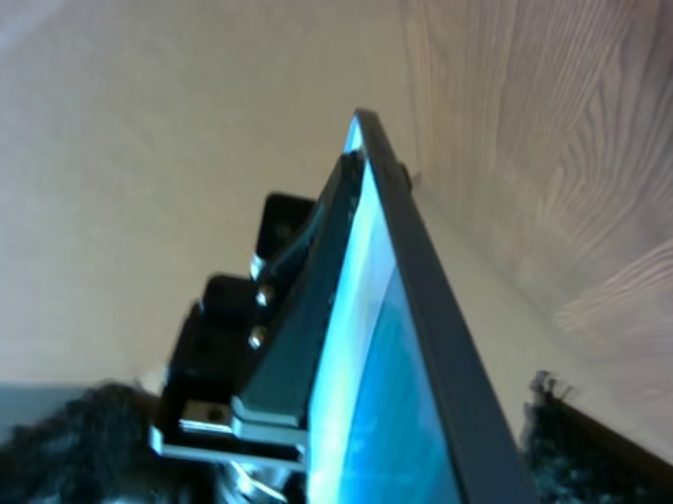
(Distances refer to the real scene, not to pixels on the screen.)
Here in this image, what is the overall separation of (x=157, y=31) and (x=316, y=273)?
13.96 inches

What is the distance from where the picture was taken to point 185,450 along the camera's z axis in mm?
148

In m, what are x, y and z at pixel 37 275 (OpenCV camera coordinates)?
(-0.352, 0.027, 0.526)

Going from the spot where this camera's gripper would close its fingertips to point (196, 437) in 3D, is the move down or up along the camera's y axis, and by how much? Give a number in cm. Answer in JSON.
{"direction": "down", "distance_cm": 2.7}

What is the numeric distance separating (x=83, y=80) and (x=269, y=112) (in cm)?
21.5

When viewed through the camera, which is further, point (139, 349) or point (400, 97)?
point (139, 349)

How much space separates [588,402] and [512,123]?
0.575 meters

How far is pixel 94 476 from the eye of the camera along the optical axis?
3.25 inches

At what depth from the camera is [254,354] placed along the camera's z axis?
138 millimetres

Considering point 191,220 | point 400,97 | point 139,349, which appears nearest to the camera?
point 191,220

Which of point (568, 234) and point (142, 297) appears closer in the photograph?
point (568, 234)

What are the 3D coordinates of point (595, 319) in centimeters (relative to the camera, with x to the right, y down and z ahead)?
(37.7, 9.9, 66.5)

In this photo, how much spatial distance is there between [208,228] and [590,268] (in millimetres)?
515

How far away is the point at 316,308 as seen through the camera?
135 mm

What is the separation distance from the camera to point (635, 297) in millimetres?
523

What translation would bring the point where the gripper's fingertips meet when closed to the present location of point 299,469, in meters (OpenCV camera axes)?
(-0.011, 0.041, 0.062)

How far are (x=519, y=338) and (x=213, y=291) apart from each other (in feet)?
2.634

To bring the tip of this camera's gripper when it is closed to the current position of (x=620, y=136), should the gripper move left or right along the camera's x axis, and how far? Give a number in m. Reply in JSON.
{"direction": "right", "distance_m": 0.232}

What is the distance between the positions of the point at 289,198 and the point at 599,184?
34.7 cm

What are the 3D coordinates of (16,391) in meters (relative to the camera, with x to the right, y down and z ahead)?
(-0.494, 0.215, 0.689)

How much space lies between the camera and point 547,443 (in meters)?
0.087

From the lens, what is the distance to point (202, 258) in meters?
0.712

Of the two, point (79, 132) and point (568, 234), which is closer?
point (79, 132)

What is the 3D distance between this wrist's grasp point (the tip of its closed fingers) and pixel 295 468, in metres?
0.074

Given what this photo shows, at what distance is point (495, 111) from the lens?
0.513 metres

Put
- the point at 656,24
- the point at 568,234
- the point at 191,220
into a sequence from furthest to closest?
the point at 191,220, the point at 568,234, the point at 656,24

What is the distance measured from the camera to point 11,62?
339mm
